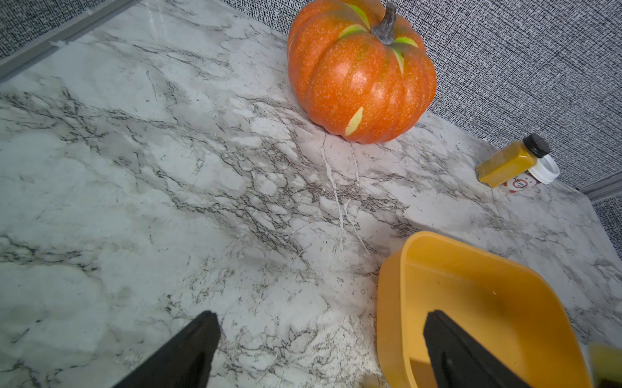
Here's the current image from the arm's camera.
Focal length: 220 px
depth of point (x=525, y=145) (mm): 367
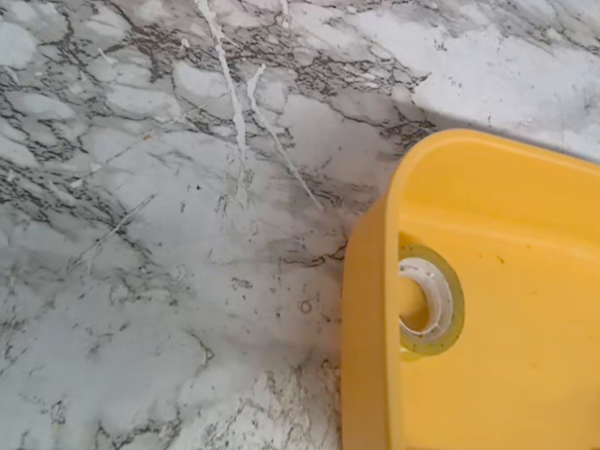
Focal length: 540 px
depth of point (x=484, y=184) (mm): 255
